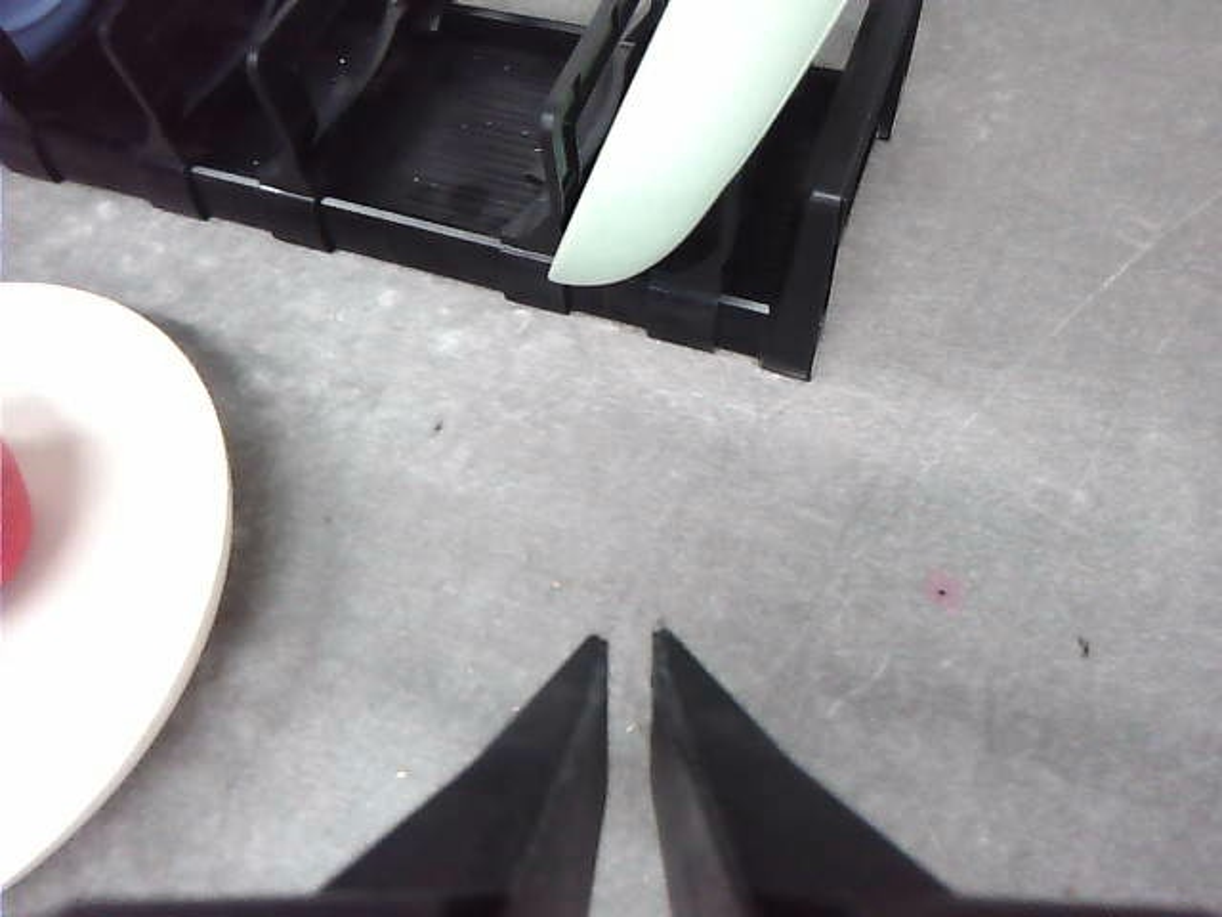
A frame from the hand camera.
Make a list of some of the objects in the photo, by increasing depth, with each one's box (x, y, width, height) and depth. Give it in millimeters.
- white plate: [550, 0, 296, 287]; 153 mm
- red object: [0, 441, 32, 144]; 237 mm
- white plate: [0, 285, 231, 600]; 280 mm
- black dish rack: [0, 0, 922, 378]; 322 mm

